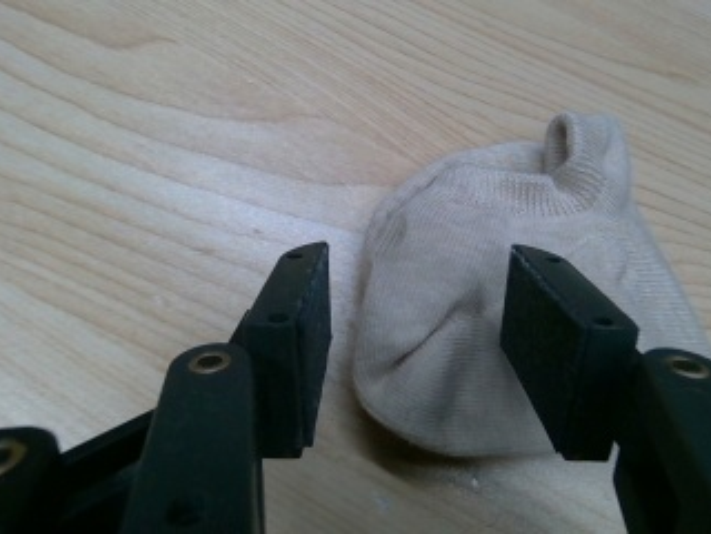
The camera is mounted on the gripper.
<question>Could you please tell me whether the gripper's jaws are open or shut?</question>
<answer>They are open.</answer>
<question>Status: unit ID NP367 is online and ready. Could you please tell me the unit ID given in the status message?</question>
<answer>NP367</answer>
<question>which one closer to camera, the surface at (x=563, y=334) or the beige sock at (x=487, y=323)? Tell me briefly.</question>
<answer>Should be the surface at (x=563, y=334).</answer>
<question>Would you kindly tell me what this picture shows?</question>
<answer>The picture shows a black gripper positioned around a beige, sock-like piece of fabric on a light wood-grain surface.</answer>
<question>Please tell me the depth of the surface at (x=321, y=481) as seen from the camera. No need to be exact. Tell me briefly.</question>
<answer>Around 109 millimetres.</answer>
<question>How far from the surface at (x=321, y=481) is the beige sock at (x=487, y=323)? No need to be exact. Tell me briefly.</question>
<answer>approx 52 millimetres</answer>
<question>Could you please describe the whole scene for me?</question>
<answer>A beige, knitted fabric item that looks like a sock lies crumpled on a light surface with a wood grain. The two black jaws of a gripper reach in from the bottom of the view, one to the left of the fabric and the other in front of its right side.</answer>
